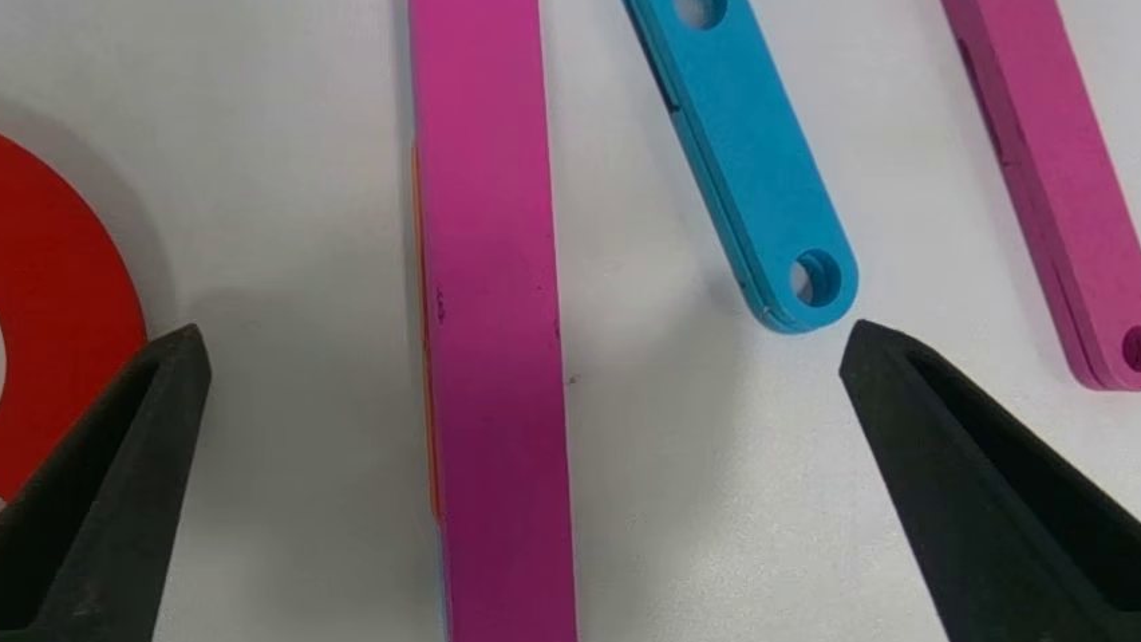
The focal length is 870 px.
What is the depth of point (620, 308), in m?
0.145
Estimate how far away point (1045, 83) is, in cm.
15.8
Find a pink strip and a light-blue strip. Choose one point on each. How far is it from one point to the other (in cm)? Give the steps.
Pink strip: at (497, 315), depth ≈ 12.9 cm
Light-blue strip: at (737, 125), depth ≈ 14.2 cm
Gap across the image ≈ 5.1 cm
Depth gap = 14.2 - 12.9 = 1.3 cm
Distance = √(gap across the image² + depth gap²) = √(5.1² + 1.3²) = 5.3 cm
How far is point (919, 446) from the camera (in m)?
0.104
